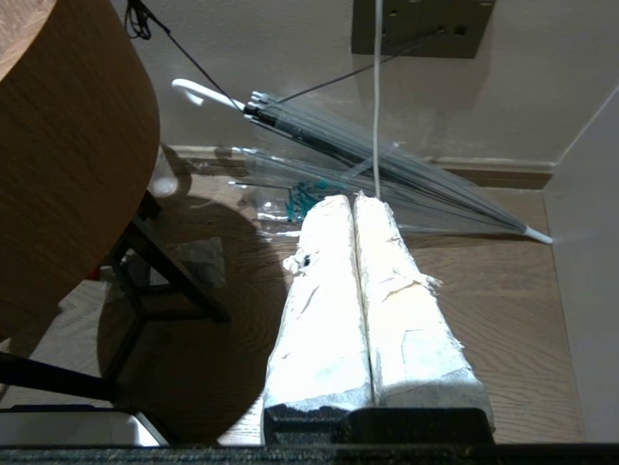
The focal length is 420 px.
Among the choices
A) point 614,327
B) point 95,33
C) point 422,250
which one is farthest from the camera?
point 422,250

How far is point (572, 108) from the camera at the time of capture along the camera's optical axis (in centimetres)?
65.0

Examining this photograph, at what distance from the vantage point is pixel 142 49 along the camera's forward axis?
618 mm

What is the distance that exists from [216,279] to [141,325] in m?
0.150

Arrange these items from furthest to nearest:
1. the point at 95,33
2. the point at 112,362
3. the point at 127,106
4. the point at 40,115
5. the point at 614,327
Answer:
1. the point at 112,362
2. the point at 614,327
3. the point at 127,106
4. the point at 95,33
5. the point at 40,115

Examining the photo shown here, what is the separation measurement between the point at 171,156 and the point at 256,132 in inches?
10.44

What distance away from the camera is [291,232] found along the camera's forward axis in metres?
0.817

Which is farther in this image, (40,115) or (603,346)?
(603,346)

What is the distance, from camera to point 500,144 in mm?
745

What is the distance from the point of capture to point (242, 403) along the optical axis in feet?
2.227

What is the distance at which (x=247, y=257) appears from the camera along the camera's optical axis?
2.613 ft

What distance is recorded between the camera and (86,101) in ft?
0.897

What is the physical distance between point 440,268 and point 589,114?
350 millimetres

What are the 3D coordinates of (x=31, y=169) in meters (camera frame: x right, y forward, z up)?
(-0.165, 0.248, 0.037)

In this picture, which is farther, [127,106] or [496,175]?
[496,175]

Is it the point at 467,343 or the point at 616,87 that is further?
the point at 467,343

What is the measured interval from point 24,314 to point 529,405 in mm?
711

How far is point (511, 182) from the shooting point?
2.718 feet

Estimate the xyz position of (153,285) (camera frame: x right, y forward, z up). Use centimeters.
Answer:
(-28.7, 77.2, -9.7)

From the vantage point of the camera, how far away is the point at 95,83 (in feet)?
0.922

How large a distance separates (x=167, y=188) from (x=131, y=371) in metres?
0.367

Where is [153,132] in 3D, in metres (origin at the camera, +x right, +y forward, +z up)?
(-0.140, 0.376, 0.089)

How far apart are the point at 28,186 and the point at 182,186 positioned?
64.0 centimetres
